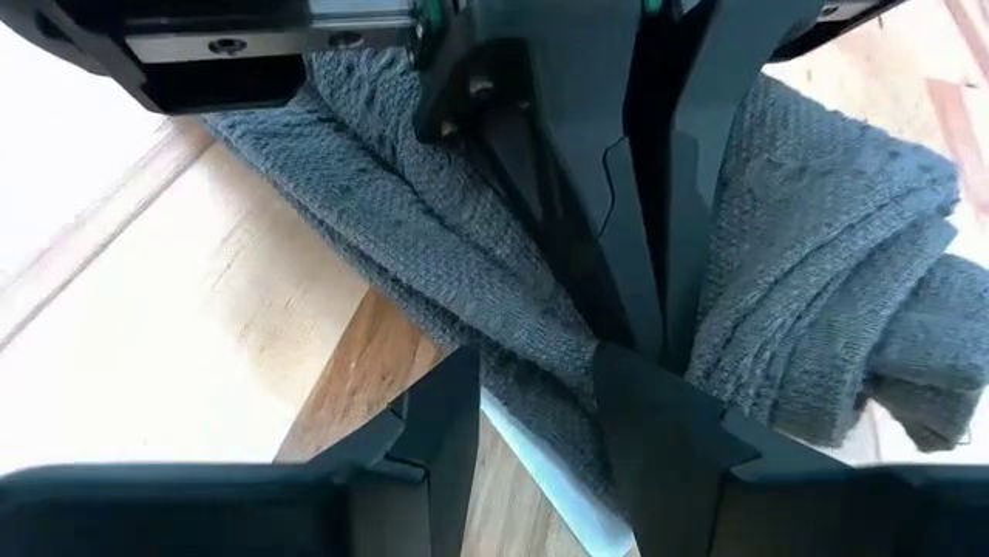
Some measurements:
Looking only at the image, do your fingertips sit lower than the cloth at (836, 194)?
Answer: yes
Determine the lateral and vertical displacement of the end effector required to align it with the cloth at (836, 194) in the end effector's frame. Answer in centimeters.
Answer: right by 6.1 cm; up by 3.7 cm
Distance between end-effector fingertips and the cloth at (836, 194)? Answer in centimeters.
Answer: 7.2 cm
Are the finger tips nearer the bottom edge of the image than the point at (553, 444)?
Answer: no
